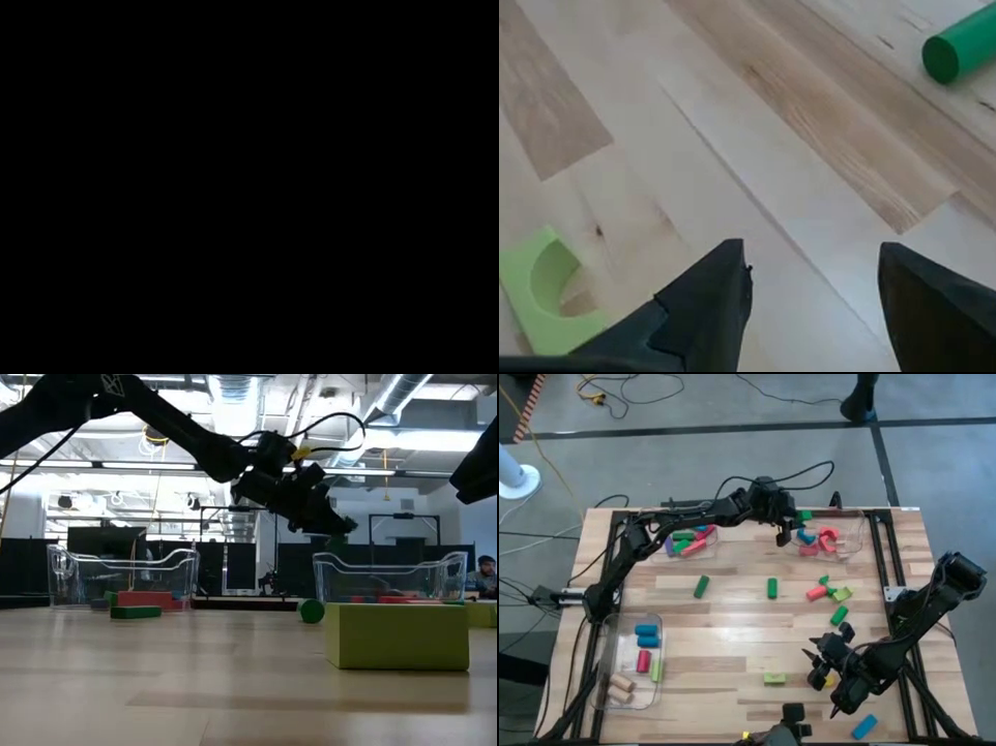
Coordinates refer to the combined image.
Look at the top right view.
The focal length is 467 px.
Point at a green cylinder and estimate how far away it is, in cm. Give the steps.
Pixel: (976, 37)
Opposite edges: (963, 19), (987, 61)
Size in the image = √((987 - 963)² + (61 - 19)²) = 48 px
True size ≈ 2.9 cm
Depth = focal length · true size / size in the image = 467 · 2.9 / 48 = 28.2 cm
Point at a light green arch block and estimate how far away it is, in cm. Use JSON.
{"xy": [541, 294], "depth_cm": 20.2}
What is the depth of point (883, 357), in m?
0.203
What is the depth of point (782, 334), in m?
0.210
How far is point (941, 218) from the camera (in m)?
0.237
